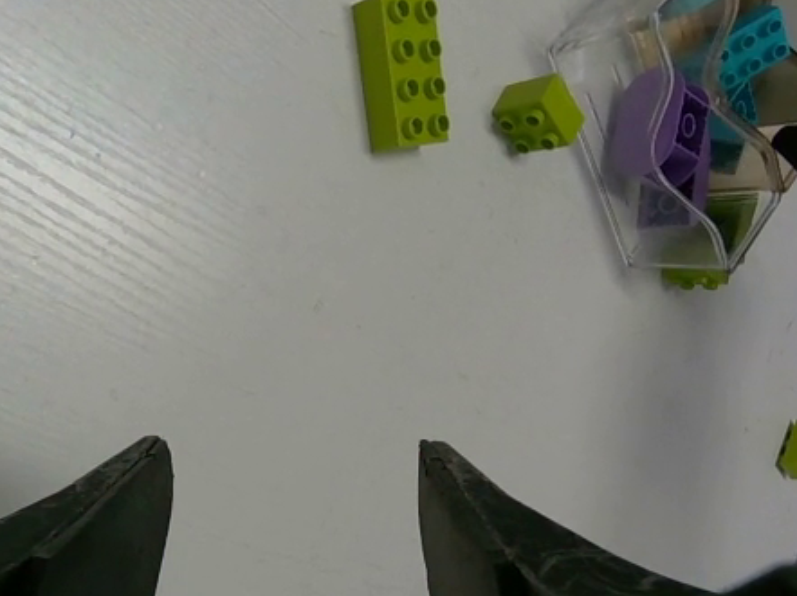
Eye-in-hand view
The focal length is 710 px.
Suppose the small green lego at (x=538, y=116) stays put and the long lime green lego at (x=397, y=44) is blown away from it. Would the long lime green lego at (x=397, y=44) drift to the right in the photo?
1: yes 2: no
2
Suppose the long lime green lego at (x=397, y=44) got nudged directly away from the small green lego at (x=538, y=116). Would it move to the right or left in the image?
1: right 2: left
2
